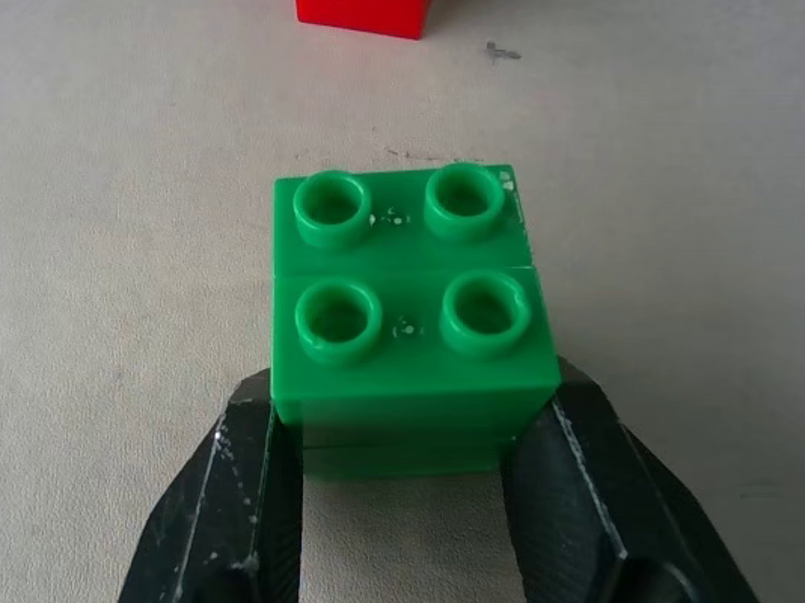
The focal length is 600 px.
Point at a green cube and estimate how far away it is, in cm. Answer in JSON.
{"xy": [413, 361], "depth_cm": 7.0}
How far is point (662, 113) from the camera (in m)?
0.122
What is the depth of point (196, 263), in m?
0.110
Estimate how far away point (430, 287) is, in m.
0.074
